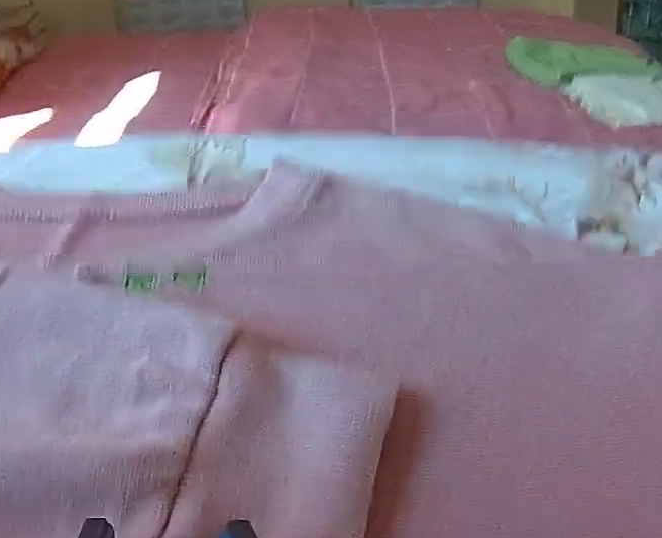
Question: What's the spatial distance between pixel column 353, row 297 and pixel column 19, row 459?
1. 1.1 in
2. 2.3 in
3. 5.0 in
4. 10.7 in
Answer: 3. 5.0 in

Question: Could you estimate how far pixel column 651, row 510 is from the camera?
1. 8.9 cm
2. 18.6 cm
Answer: 2. 18.6 cm

